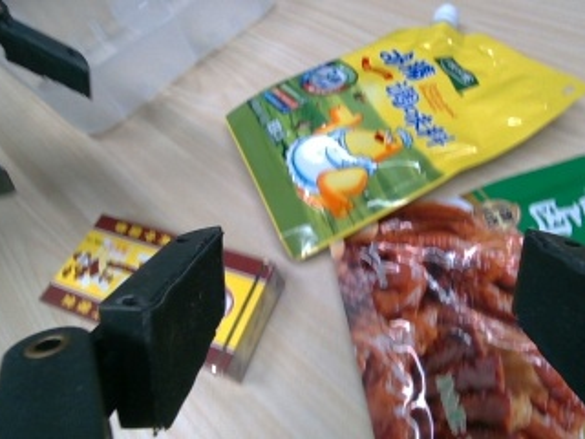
To drag the box @ (x=119, y=244) toward the middle of the image, which side of it do you hold, right or left? right
If one arm comes in from the left edge of the photo and another from the right, which arm is nearer to the box @ (x=119, y=244), right or left? left
